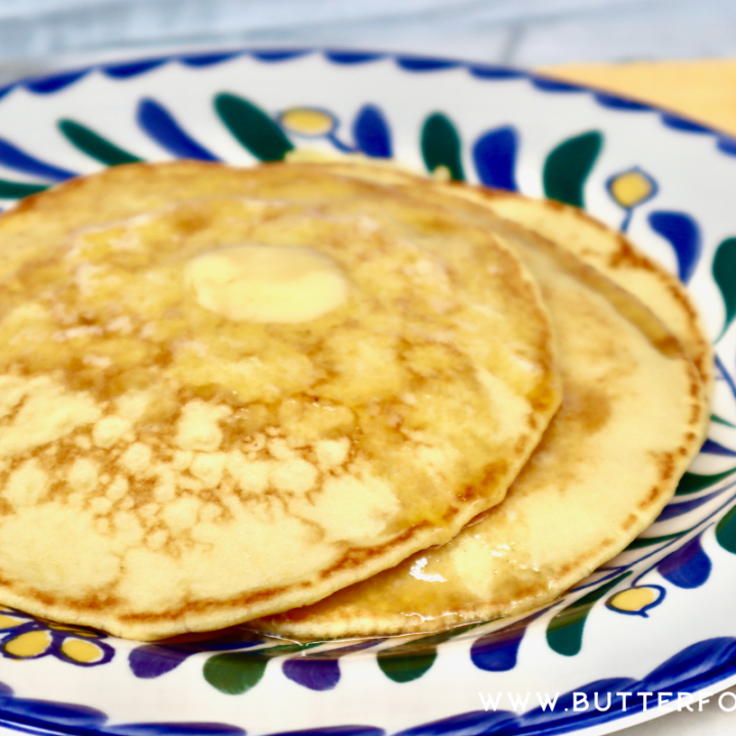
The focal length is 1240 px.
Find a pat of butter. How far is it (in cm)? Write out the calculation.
Position in the image: (267, 282)
Opposite edges: (185, 276), (347, 286)
Size in pixels = sqrt((347 - 185)**2 + (286 - 276)**2) = 162 px
Actual size ~ 3.8 cm
Distance from the camera = focal length * actual size / size in pixels = 1240 * 3.8 / 162 = 29.1 cm
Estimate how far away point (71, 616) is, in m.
0.25
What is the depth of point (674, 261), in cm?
34.1
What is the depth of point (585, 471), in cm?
27.7
